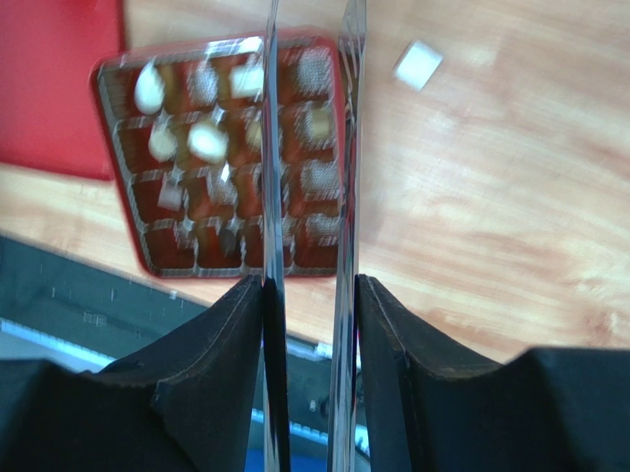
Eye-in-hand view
Prompt: what is distance of the surface at (382, 194) to the camera
Tell me briefly.
Response: About 365 millimeters.

Prompt: I'd like the distance from the camera to the surface at (157, 212). Tell me briefly.
Response: 356 millimeters.

Prompt: Measure how far the surface at (304, 170) and the surface at (382, 194) are from each other. Tell me briefly.
Response: Just about 73 millimeters.

